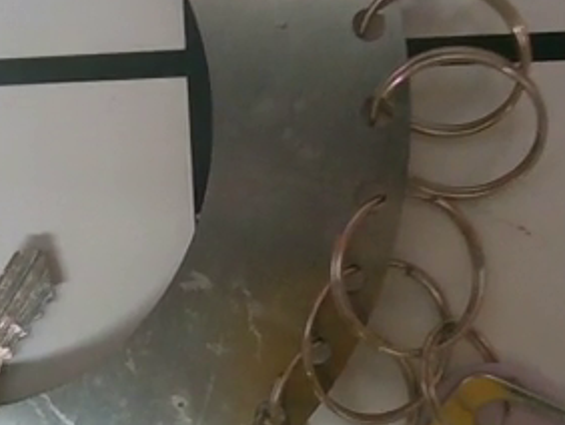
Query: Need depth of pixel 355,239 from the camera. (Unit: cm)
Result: Depth: 11.0 centimeters.
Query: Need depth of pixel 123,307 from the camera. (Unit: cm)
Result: Depth: 12.2 centimeters.
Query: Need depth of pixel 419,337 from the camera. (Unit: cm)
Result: Depth: 11.6 centimeters.
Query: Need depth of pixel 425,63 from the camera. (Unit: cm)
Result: Depth: 10.7 centimeters.
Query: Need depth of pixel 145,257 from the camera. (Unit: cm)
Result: Depth: 12.0 centimeters.
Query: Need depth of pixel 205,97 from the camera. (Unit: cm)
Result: Depth: 11.5 centimeters.
